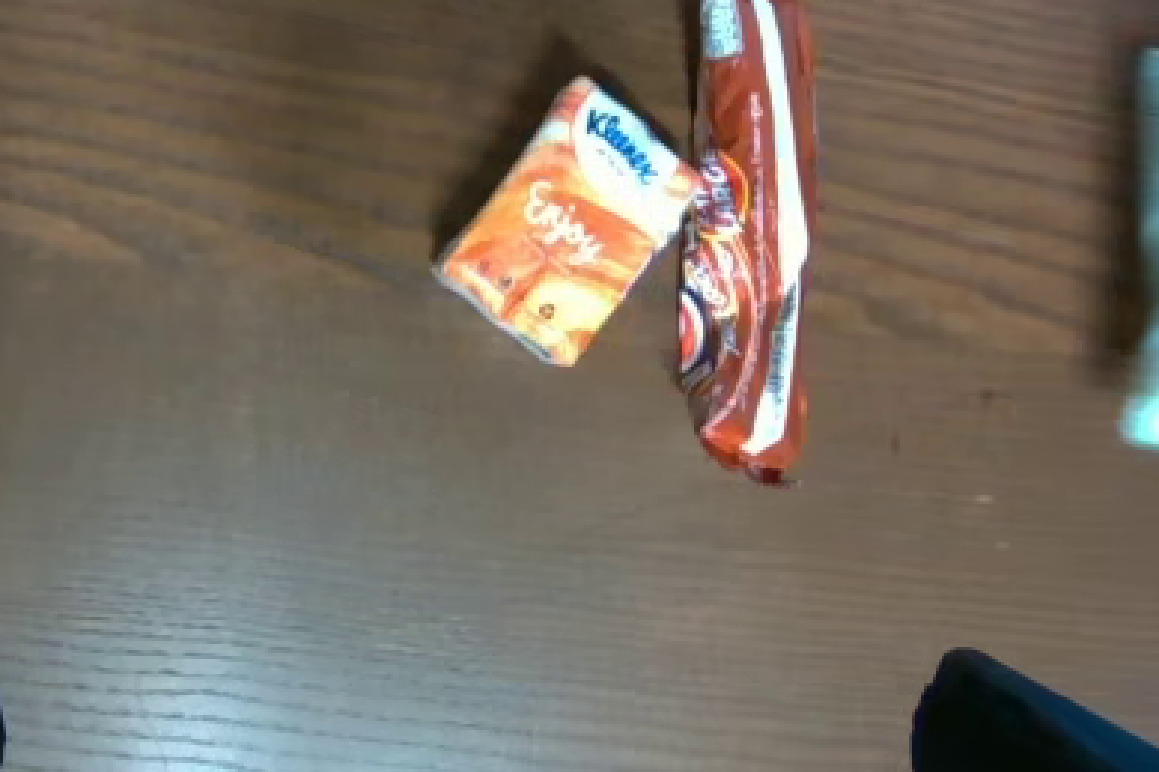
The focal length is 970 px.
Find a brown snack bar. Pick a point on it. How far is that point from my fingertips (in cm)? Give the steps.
Where the fingertips would meet: pixel (442, 705), depth ≈ 9.5 cm
Brown snack bar: pixel (752, 216), depth ≈ 30.4 cm
Ahead = object depth − fingertip depth = 30.4 − 9.5 = 20.9 cm
Right of the fingertips ≈ 9.5 cm
Down from the fingertips ≈ -8.0 cm
Distance = √(ahead² + right² + down²) = √(20.9² + 9.5² + (-8.0)²) = 24.3 cm
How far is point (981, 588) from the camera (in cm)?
33.3
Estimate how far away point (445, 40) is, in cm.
31.5
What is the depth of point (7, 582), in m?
0.30
